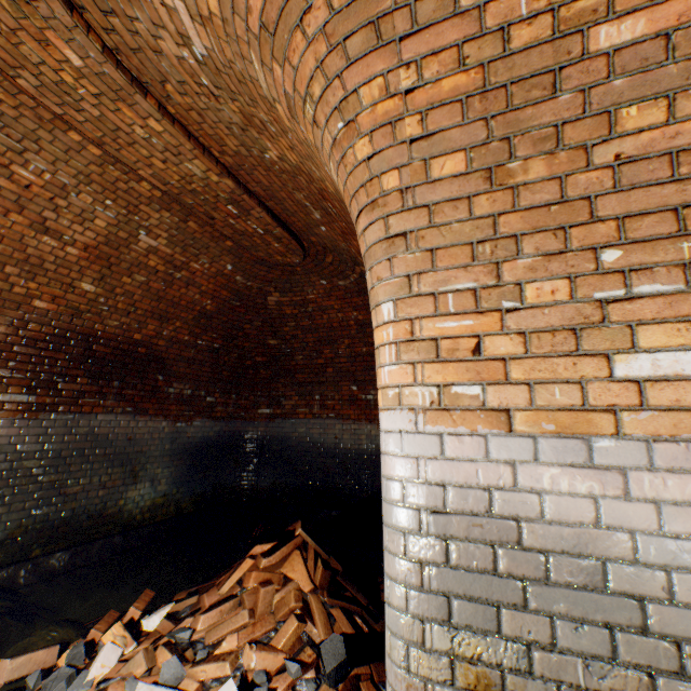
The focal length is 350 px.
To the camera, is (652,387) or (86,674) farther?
(86,674)

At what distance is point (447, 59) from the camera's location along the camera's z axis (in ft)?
4.37

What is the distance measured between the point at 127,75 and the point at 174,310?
345 centimetres

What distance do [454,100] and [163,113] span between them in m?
2.63

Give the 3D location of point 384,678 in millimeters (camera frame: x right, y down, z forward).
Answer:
(253, 2137, 2217)

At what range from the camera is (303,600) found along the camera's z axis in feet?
8.41

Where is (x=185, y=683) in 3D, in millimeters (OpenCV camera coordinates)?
(-984, 2078, 2121)

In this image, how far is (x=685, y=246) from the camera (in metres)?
1.11

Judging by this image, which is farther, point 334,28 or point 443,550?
point 334,28

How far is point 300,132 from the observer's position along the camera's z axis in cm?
204

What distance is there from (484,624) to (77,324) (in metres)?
5.24

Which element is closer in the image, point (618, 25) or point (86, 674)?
point (618, 25)

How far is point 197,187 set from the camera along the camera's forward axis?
3707 millimetres

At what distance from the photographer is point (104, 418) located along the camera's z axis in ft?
15.9

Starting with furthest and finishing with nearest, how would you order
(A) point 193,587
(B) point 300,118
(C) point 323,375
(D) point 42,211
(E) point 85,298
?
(C) point 323,375, (E) point 85,298, (D) point 42,211, (A) point 193,587, (B) point 300,118

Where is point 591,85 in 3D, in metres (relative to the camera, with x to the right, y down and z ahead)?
(0.85, -0.90, 1.20)

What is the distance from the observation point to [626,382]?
3.70ft

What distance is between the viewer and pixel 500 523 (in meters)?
1.20

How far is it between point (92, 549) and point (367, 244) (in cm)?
547

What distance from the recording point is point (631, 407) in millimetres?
1114

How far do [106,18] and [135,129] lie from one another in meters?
0.83

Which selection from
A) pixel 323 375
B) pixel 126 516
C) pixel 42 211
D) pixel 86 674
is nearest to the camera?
pixel 86 674

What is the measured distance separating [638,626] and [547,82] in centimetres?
179
